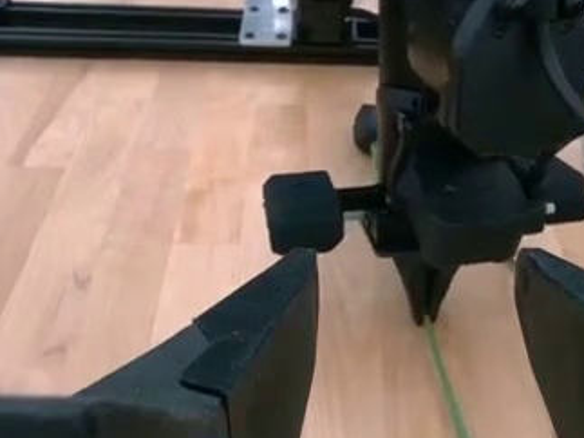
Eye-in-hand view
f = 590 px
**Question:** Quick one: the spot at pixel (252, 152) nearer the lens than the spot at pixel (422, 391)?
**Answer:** nope

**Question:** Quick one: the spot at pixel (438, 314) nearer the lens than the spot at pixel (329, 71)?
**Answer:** yep

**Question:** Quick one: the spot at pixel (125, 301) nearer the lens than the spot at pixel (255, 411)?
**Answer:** nope

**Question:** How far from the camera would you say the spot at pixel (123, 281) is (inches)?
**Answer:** about 16.0 inches

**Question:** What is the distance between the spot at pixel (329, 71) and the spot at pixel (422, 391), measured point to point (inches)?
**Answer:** about 13.3 inches

